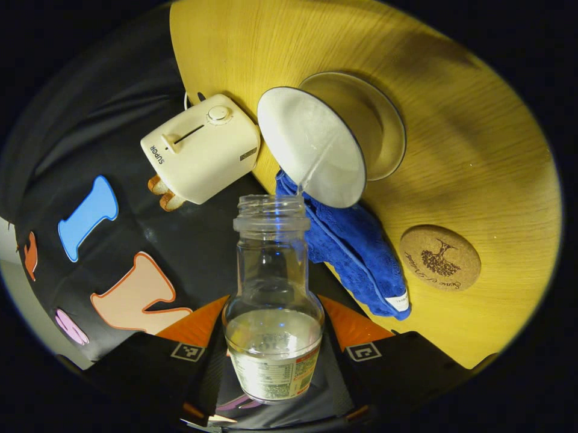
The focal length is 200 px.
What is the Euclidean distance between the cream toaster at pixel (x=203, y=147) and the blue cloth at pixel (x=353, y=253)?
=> 24 centimetres
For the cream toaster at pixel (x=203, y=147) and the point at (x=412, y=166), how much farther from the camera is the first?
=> 9 centimetres
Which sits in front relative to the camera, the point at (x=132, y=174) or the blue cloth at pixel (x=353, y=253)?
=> The blue cloth at pixel (x=353, y=253)
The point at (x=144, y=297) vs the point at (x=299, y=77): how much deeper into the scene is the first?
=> 21 centimetres
